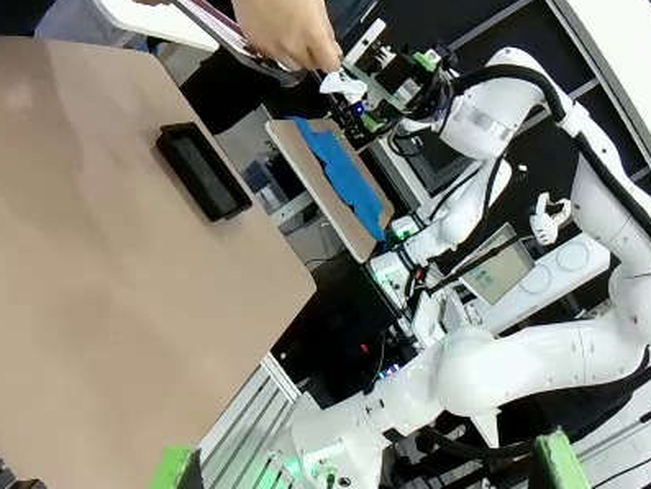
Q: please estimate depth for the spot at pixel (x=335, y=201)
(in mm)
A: 2197 mm
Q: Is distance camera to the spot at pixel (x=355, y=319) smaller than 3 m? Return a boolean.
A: true
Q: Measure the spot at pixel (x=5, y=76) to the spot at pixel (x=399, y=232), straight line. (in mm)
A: 2088 mm
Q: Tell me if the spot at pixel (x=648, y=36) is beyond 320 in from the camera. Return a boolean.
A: false
